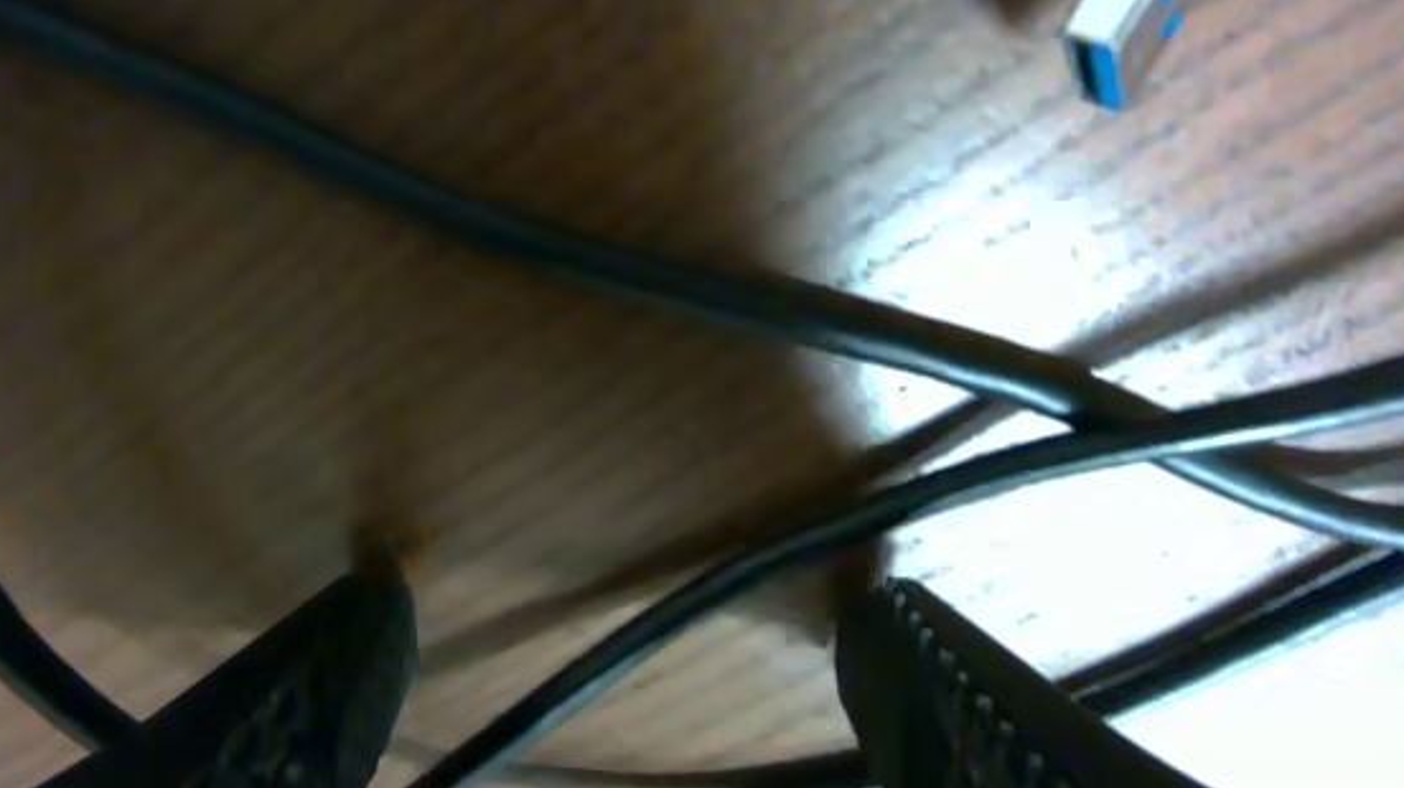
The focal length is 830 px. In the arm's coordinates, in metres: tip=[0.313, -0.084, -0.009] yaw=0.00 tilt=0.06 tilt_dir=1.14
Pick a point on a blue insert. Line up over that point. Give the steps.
Blue insert: at (1107, 74)
Where the gripper would land: (620, 626)
Offset right in the image ≈ 0.036 m
Offset up in the image ≈ 0.062 m
Image right, in the arm's axes = (cos(yaw), sin(yaw)) = (cos(0.00), sin(0.00)) = (1.000, 0.000)
Image up, in the arm's axes = (-sin(yaw), cos(yaw)) = (0.000, 1.000)
Move = offset right × image right + offset up × image up = 0.036 × (1.000, 0.000) + 0.062 × (0.000, 1.000) = (0.036, 0.062) m
Goal = tip + move = (0.313, -0.084) + (0.036, 0.062) = (0.349, -0.022) m
Length of the move = √(0.036² + 0.062²) = 0.072 m
Lined up to begin with (within 0.02 m)? 0.072 ≥ 0.02, so no
